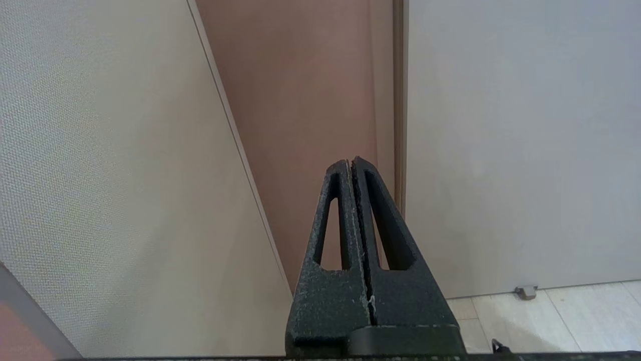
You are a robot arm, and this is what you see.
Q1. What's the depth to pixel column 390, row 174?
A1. 65.3 centimetres

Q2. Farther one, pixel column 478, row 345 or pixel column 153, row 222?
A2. pixel column 478, row 345

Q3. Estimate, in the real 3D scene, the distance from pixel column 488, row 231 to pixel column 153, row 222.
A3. 67.7 centimetres

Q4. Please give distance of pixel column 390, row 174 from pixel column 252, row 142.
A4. 28.4 centimetres

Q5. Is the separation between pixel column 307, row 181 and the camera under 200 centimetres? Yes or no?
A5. yes

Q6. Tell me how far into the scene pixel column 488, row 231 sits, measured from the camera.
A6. 71.4 centimetres

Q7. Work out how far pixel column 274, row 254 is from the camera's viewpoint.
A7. 63.5 centimetres

